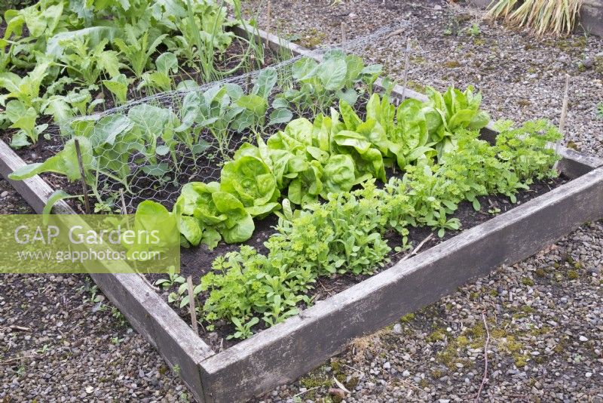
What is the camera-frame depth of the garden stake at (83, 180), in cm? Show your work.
Edge pixels: (76, 138), (88, 214)
Real size parallel to the image plane: about 34.7 cm
Apparent size = sqrt((88 - 76)^2 + (214 - 138)^2) = 77 px
Focal length: about 660 px
Depth = focal length * real size / apparent size = 660 * 34.7 / 77 = 297.4 cm
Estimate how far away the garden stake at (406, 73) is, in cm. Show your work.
Edge pixels: (409, 38), (402, 100)
Real size parallel to the image plane: about 35.2 cm
Apparent size = sqrt((409 - 402)^2 + (100 - 38)^2) = 62 px
Depth = focal length * real size / apparent size = 660 * 35.2 / 62 = 374.7 cm
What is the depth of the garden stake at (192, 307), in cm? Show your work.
Edge pixels: (189, 275), (195, 333)
Real size parallel to the image plane: about 20.7 cm
Apparent size = sqrt((195 - 189)^2 + (333 - 275)^2) = 58 px
Depth = focal length * real size / apparent size = 660 * 20.7 / 58 = 235.6 cm
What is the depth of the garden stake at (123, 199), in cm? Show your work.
Edge pixels: (121, 188), (125, 214)
Real size parallel to the image plane: about 11.7 cm
Apparent size = sqrt((125 - 121)^2 + (214 - 188)^2) = 26 px
Depth = focal length * real size / apparent size = 660 * 11.7 / 26 = 297.0 cm
